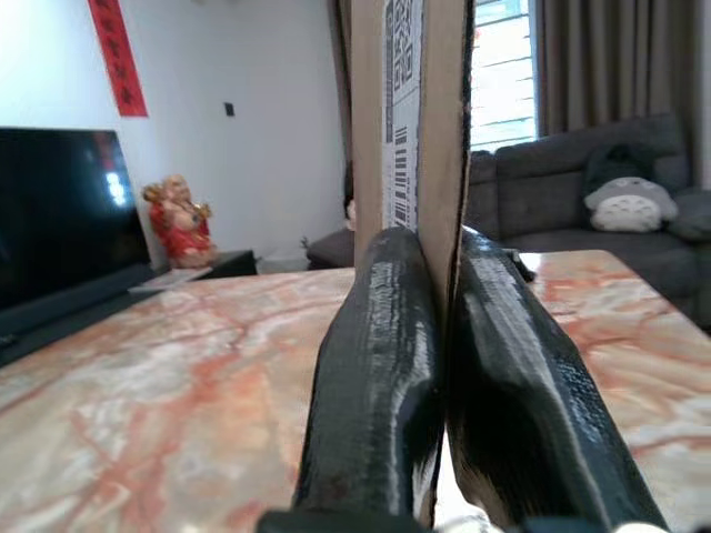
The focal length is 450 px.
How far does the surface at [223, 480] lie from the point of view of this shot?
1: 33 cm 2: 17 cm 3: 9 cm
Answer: 1: 33 cm
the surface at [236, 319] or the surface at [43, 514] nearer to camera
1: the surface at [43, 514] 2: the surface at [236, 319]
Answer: 1: the surface at [43, 514]
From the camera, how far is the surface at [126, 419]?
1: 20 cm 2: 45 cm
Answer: 2: 45 cm
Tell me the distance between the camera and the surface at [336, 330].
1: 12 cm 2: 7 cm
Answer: 2: 7 cm
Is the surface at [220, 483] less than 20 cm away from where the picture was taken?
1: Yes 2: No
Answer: 2: No
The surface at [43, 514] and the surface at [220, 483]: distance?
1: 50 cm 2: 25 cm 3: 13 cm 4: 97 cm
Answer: 3: 13 cm
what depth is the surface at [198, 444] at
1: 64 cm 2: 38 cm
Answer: 2: 38 cm
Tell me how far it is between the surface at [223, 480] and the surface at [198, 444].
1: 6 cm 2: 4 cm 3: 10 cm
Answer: 1: 6 cm
